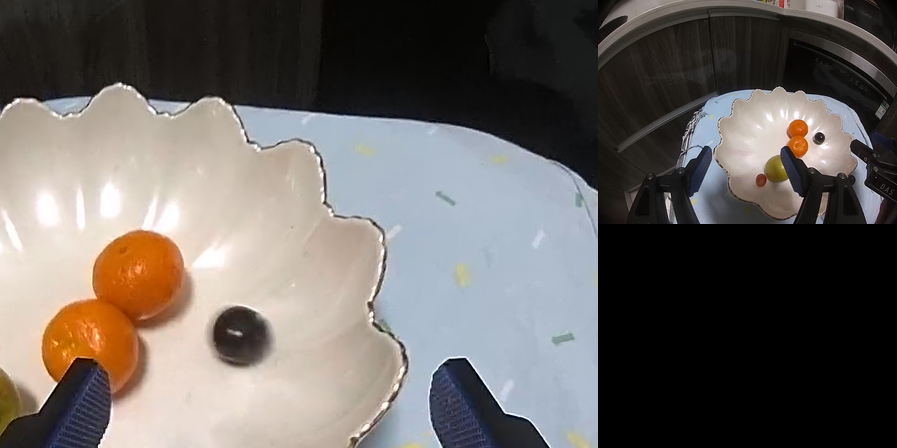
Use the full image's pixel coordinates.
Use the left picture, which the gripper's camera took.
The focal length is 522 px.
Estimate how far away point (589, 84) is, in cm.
36.0
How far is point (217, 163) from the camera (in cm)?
28.2
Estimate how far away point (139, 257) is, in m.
0.24
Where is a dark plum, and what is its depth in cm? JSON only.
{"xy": [239, 333], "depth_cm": 23.2}
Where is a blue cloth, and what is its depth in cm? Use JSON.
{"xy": [516, 280], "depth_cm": 28.3}
